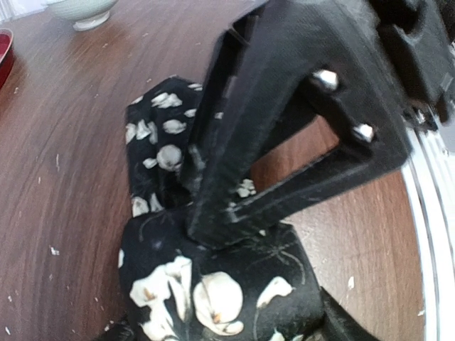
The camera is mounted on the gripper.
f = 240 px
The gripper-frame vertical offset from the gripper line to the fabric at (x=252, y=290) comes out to 2.6 centimetres up.
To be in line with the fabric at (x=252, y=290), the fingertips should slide 0.5 centimetres to the right.
